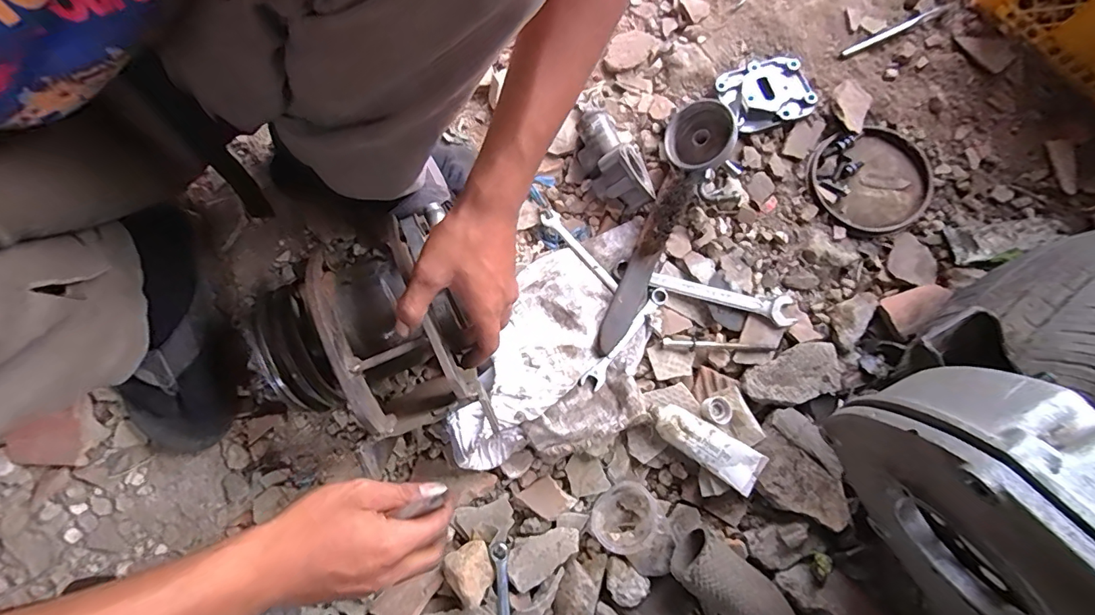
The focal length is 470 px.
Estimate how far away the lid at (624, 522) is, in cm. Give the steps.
Edge pixels: (651, 494), (600, 545)
Actual size ≈ 7.8 cm
Size in pixels = √((651 − 600)² + (545 − 494)²) = 72 px
Depth = focal length × actual size / size in pixels = 470 × 7.8 / 72 = 50.9 cm
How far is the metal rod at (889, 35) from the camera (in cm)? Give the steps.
Edge pixels: (838, 57), (953, 3)
Actual size ≈ 16.5 cm
Size in pixels = √((953 − 838)² + (57 − 3)²) = 127 px
Depth = focal length × actual size / size in pixels = 470 × 16.5 / 127 = 61.1 cm
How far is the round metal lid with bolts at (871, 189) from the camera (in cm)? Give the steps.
Edge pixels: (807, 180), (933, 180)
Actual size ≈ 15.6 cm
Size in pixels = 933 − 807 = 126 px
Depth = focal length × actual size / size in pixels = 470 × 15.6 / 126 = 58.2 cm
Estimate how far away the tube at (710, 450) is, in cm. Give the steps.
Edge pixels: (651, 413), (757, 478)
Actual size ≈ 13.6 cm
Size in pixels = √((757 − 651)² + (478 − 413)²) = 124 px
Depth = focal length × actual size / size in pixels = 470 × 13.6 / 124 = 51.5 cm
